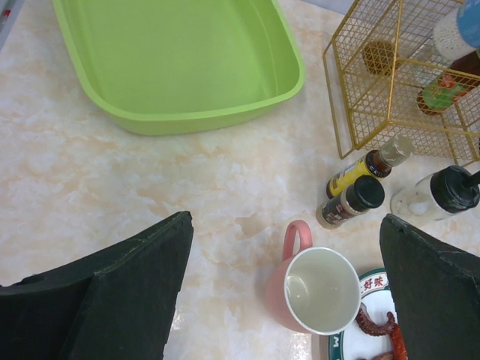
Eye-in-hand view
How far forward is the mug @ <320, 288>, measured from the fingertips along where the gripper points? (Unit: cm)
=> Roughly 6.3 centimetres.
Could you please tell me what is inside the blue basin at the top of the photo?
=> The basin is actually green, and the part in view looks empty.
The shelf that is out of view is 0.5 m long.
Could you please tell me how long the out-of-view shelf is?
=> 0.5 m.
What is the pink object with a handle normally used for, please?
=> Holding drinks.
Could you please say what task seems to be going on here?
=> The gripper seems to be reaching towards kitchen items on a table, perhaps to pick one up or tidy them.
